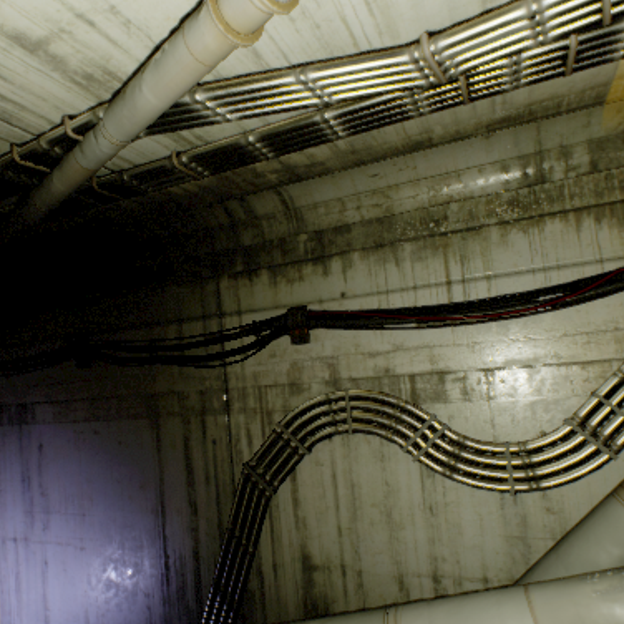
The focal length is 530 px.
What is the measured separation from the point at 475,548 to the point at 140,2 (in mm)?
4920

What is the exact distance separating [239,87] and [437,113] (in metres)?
1.72

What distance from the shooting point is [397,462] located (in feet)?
17.1

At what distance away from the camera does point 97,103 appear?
3.40 meters

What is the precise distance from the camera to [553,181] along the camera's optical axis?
4.98 metres

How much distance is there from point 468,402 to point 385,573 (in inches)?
72.5

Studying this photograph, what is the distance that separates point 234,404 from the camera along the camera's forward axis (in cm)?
583

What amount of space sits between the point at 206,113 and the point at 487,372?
3.30 metres

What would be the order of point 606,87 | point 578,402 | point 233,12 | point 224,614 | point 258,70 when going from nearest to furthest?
point 233,12
point 258,70
point 606,87
point 578,402
point 224,614

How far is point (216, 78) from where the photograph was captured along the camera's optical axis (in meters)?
3.34

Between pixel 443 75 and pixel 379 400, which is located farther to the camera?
pixel 379 400

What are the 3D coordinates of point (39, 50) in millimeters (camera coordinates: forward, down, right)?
(2799, -1431, -1505)

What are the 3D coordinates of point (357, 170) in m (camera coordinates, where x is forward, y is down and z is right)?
(5.19, -1.33, 0.40)

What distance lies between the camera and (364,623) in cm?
412

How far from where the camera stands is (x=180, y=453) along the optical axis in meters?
6.02

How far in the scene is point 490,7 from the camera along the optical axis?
3.10m

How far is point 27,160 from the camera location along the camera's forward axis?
3.71m

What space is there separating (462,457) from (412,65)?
331 centimetres

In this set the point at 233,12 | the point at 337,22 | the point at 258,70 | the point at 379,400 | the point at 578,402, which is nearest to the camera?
the point at 233,12

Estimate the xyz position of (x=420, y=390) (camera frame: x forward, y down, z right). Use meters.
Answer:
(5.20, 0.76, 1.00)

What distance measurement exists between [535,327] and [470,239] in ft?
3.17

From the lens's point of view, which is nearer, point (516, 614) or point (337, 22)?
point (337, 22)

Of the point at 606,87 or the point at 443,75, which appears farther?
the point at 606,87
